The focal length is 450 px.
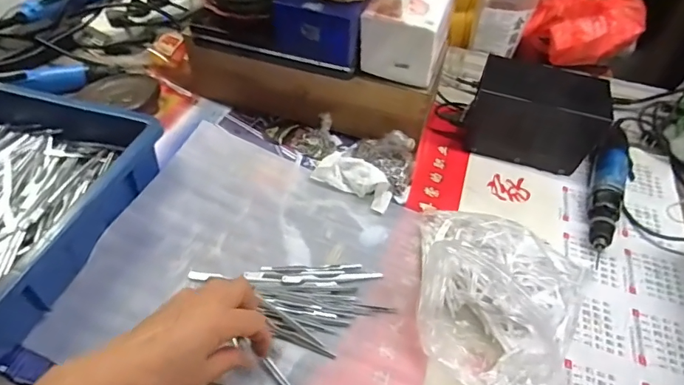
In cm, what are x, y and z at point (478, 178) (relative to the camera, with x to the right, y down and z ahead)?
(18.2, -1.9, 58.6)

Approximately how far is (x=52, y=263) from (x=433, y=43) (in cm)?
44.1

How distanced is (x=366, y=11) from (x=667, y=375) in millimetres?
488

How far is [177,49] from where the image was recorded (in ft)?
2.187

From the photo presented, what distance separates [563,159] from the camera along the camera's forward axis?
58.6 centimetres

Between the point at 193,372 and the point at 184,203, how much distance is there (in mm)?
254

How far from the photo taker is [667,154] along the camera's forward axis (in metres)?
0.637

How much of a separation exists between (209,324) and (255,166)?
0.892 feet

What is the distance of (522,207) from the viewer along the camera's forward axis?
1.833 feet

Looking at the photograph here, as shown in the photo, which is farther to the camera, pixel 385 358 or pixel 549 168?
pixel 549 168

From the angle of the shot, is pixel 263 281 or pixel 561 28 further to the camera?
pixel 561 28

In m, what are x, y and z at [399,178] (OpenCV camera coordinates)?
(0.073, -0.018, 0.559)

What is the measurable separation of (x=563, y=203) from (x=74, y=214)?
0.552 metres

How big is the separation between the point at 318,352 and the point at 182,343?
0.485ft

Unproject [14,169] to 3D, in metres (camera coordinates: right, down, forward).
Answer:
(-0.370, -0.026, 0.526)

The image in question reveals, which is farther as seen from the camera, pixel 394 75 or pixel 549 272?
pixel 394 75

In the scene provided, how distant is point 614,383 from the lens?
16.00 inches

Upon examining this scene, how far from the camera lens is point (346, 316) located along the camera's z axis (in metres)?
0.441

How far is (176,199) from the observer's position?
52.8 centimetres

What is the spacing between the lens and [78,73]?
0.661 metres

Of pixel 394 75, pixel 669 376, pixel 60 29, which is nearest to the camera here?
pixel 669 376

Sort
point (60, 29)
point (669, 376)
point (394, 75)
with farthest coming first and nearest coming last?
point (60, 29)
point (394, 75)
point (669, 376)

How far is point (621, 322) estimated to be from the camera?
450mm
